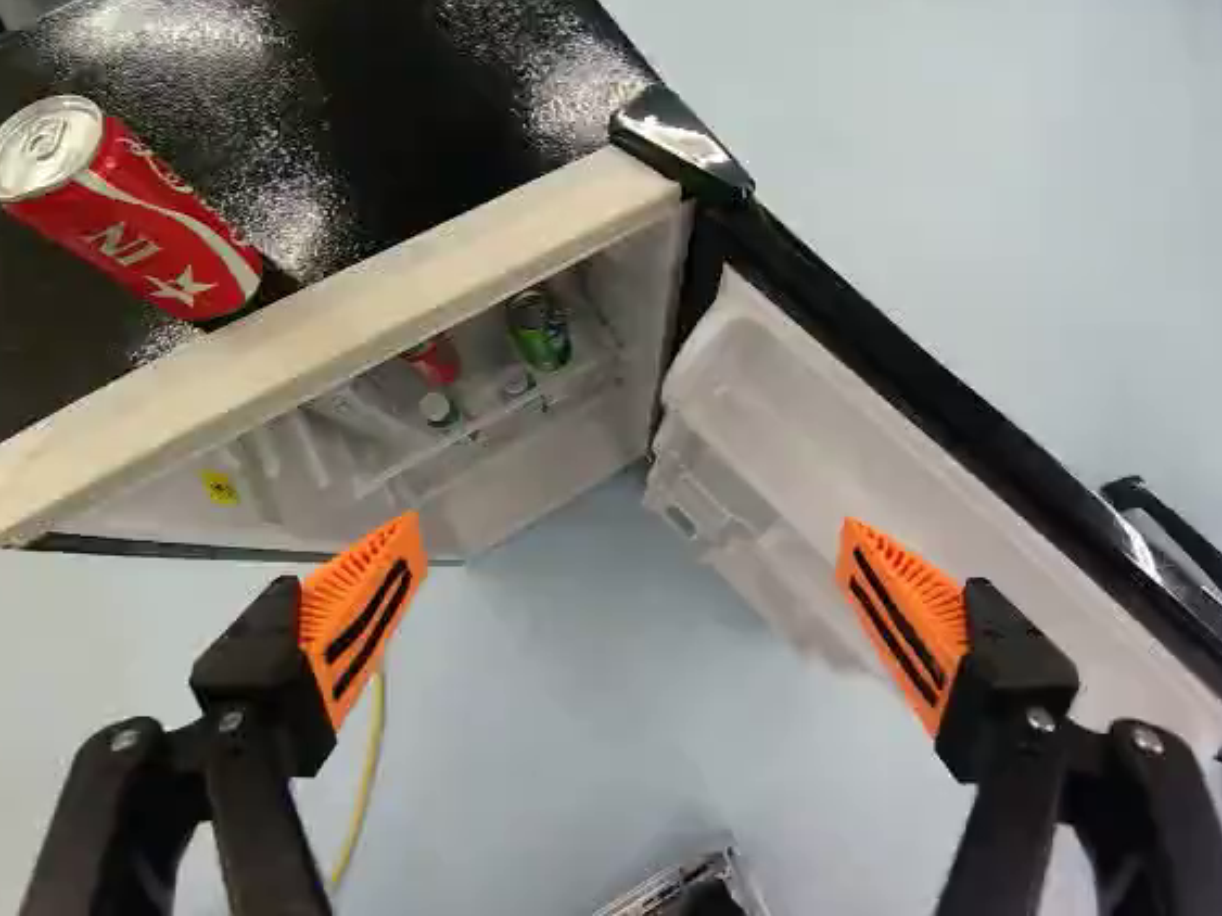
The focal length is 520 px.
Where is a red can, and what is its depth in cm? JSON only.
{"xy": [61, 166], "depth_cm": 20.2}
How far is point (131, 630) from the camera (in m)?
0.951
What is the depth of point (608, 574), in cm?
101.5
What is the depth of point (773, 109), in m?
1.375
